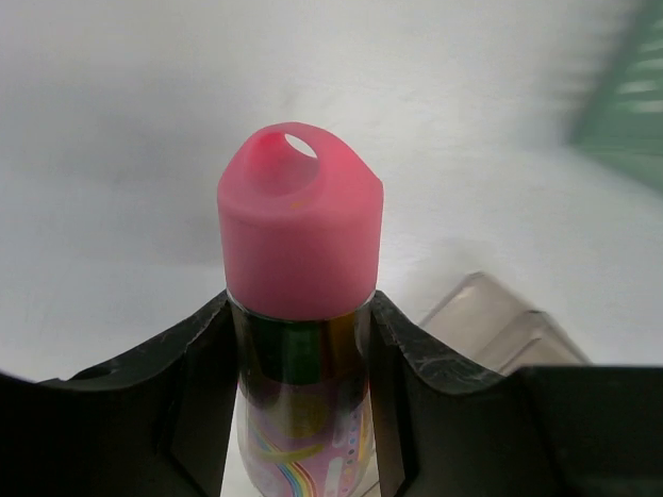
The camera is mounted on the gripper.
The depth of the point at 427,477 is 6.9 cm.
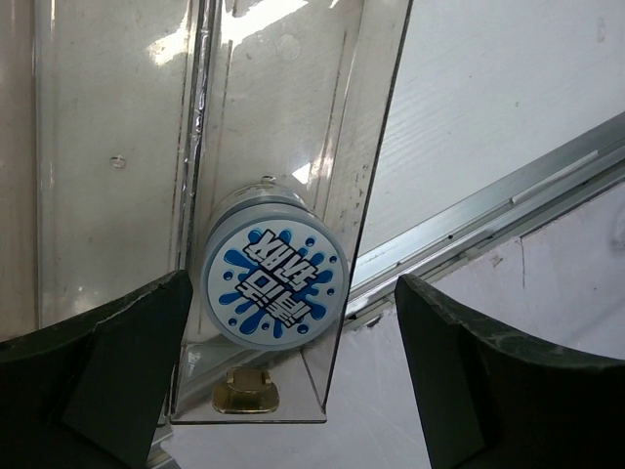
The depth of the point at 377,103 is 22.1 cm.
